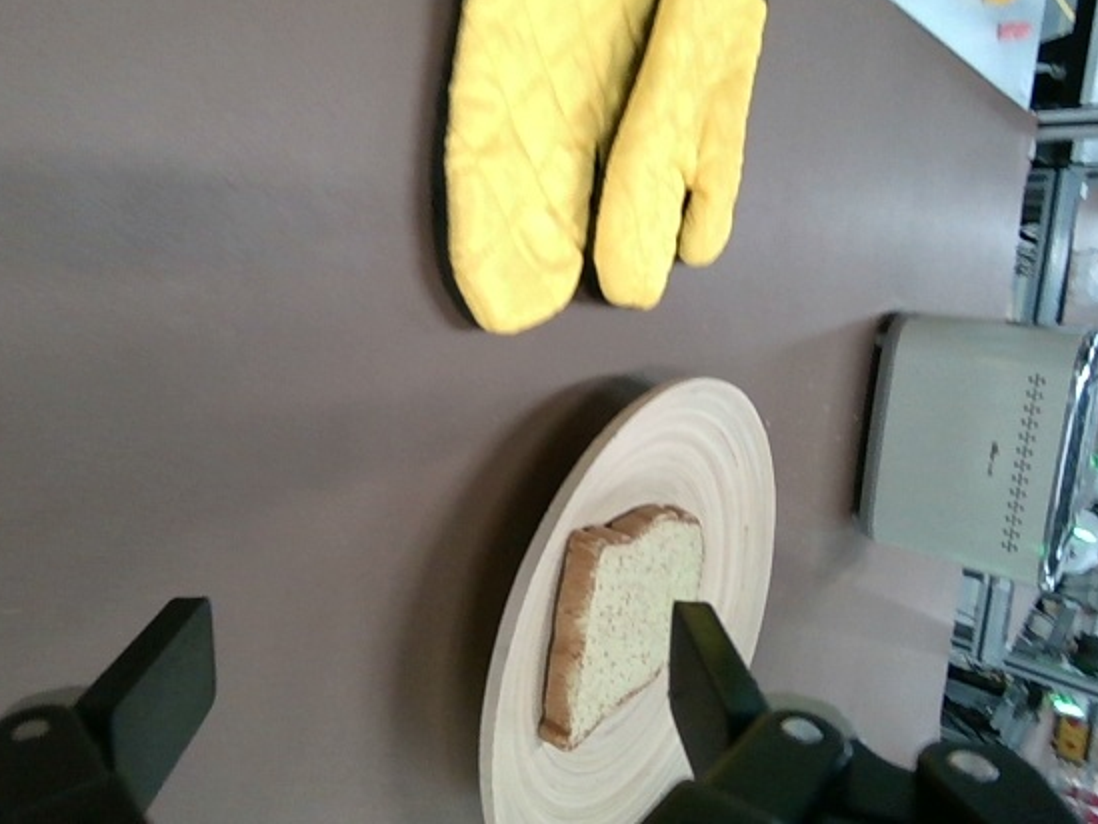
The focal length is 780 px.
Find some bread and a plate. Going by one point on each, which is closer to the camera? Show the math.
Bread: pixel (633, 565), depth ≈ 41.9 cm
Plate: pixel (687, 445), depth ≈ 46.6 cm
Depths: 41.9 < 46.6
Closer: bread
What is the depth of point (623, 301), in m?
0.407
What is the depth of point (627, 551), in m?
0.409
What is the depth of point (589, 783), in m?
0.443
